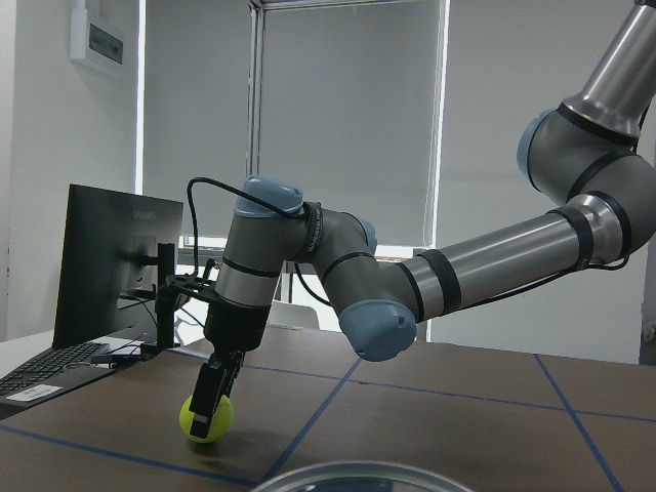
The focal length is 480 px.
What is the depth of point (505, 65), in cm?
235.3
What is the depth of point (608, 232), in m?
0.544
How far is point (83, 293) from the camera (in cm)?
93.3
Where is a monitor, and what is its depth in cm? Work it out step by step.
Pixel: (115, 233)
Edges: (111, 333), (126, 192)
Size in pixels = √((126 − 111)² + (333 − 192)²) = 142 px
True size ≈ 31.3 cm
Distance = focal length × true size / size in pixels = 480 × 31.3 / 142 = 105.8 cm
